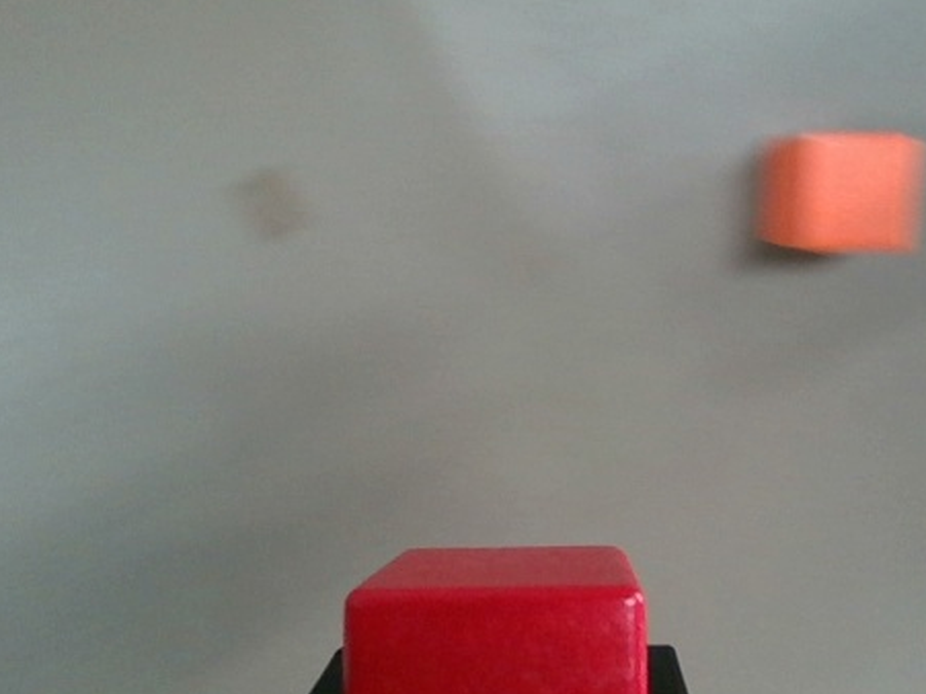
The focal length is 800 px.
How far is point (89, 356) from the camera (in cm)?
35.9
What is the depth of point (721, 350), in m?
0.405
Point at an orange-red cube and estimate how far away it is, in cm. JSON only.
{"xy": [840, 191], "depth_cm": 34.6}
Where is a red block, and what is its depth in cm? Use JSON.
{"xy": [493, 662], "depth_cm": 13.2}
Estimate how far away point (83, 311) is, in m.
0.355
